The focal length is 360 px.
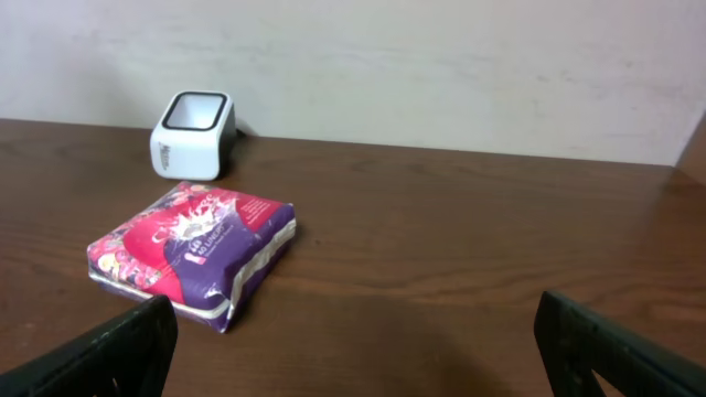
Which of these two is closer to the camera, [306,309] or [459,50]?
[306,309]

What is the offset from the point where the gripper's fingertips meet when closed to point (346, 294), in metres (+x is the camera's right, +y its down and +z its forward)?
(-0.002, 0.052, 0.221)

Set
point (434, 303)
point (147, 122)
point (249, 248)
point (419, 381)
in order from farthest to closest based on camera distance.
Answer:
point (147, 122)
point (434, 303)
point (249, 248)
point (419, 381)

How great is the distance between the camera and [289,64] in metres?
0.55

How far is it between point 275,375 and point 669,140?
2.291 ft

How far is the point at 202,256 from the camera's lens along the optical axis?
268 mm

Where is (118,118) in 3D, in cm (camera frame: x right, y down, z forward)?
(-39.3, -13.4, 60.4)

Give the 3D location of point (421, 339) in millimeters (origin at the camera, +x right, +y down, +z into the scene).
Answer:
(57, 112, 281)

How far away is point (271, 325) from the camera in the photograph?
28.5cm

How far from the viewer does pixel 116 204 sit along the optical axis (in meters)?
0.41

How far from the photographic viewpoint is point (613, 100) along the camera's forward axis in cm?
55.2

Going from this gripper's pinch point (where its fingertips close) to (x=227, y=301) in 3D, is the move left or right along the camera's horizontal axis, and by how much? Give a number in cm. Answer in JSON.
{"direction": "left", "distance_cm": 8.9}

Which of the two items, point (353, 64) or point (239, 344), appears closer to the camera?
point (239, 344)

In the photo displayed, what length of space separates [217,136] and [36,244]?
8.42 inches

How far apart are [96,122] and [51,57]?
111mm

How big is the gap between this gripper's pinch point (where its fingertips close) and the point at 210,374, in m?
0.20

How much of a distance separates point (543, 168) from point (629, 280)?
0.818 feet

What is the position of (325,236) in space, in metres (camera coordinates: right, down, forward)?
(-0.026, 0.043, 0.387)

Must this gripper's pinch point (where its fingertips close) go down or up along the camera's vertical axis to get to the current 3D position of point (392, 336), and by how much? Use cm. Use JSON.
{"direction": "down", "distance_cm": 7.5}

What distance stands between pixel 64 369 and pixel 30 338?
285 mm

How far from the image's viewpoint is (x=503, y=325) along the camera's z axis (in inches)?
11.63

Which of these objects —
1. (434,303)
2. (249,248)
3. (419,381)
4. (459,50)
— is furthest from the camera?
(459,50)

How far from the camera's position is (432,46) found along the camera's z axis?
1.722 feet

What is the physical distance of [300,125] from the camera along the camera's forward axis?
1.955 feet

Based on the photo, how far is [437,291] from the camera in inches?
12.83

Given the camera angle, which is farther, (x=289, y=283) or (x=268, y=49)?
(x=268, y=49)

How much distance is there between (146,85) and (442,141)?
19.41 inches
